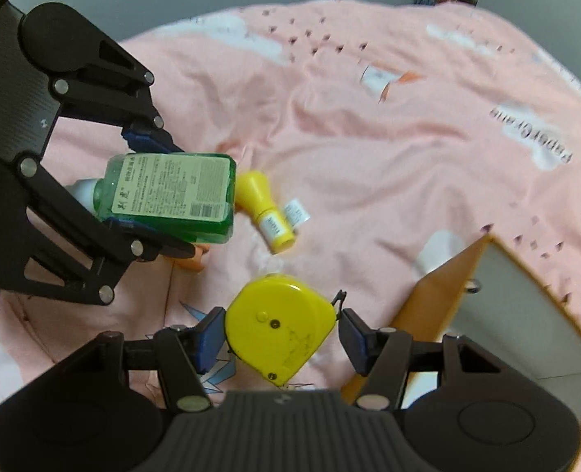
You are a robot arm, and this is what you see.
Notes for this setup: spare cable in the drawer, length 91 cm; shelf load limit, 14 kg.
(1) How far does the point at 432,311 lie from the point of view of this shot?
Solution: The camera is 188 millimeters from the point at 432,311.
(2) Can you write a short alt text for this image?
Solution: A black gripper holds a green bottle with a pale label above a pink patterned cloth with a few items on it.
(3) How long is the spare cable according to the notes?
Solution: 91 cm
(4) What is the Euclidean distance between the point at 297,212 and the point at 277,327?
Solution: roughly 155 millimeters
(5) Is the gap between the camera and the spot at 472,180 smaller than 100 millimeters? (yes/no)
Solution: no
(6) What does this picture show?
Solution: A black robotic gripper is holding a green bottle over a pink printed fabric, with a round yellow object, a small yellow item and an open box nearby.
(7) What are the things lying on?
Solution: A pink patterned cloth
